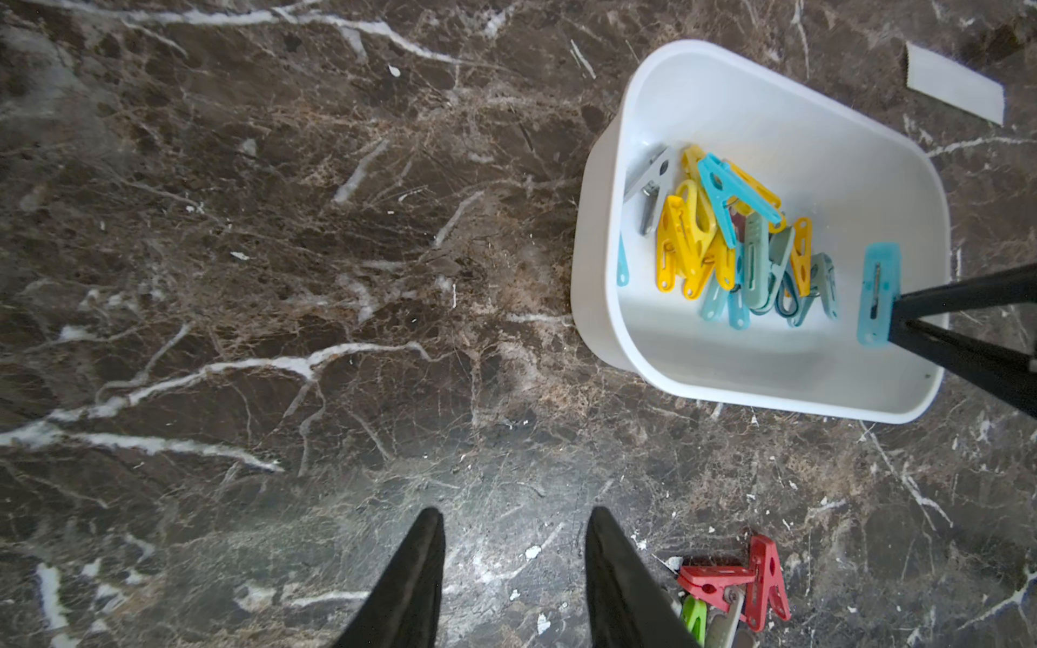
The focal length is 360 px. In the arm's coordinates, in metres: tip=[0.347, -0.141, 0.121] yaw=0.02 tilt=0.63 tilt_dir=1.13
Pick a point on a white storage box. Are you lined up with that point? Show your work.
White storage box: at (848, 174)
Going straight down, the gripper lands at: (453, 440)
Offset right in the picture ≈ 0.262 m
Offset up in the picture ≈ 0.157 m
Picture right, in the arm's axes = (cos(yaw), sin(yaw)) = (cos(0.02), sin(0.02)) = (1.000, 0.020)
Picture up, in the arm's axes = (-sin(yaw), cos(yaw)) = (-0.020, 1.000)
Move = offset right × picture right + offset up × picture up = 0.262 × (1.000, 0.020) + 0.157 × (-0.020, 1.000) = (0.259, 0.162) m
Goal = tip + move = (0.347, -0.141) + (0.259, 0.162) = (0.606, 0.021) m
Distance to move = √(0.259² + 0.162²) = 0.305 m
Lined up (within 0.02 m)? 0.305 ≥ 0.02, so no
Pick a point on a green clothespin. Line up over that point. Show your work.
Green clothespin: at (693, 613)
Going straight down, the gripper lands at: (453, 440)
Offset right in the picture ≈ 0.153 m
Offset up in the picture ≈ -0.111 m
Picture right, in the arm's axes = (cos(yaw), sin(yaw)) = (cos(0.02), sin(0.02)) = (1.000, 0.020)
Picture up, in the arm's axes = (-sin(yaw), cos(yaw)) = (-0.020, 1.000)
Move = offset right × picture right + offset up × picture up = 0.153 × (1.000, 0.020) + (-0.111) × (-0.020, 1.000) = (0.155, -0.108) m
Goal = tip + move = (0.347, -0.141) + (0.155, -0.108) = (0.502, -0.249) m
Distance to move = √(0.155² + (-0.108)²) = 0.189 m
Lined up to begin with (within 0.02 m)? 0.189 ≥ 0.02, so no
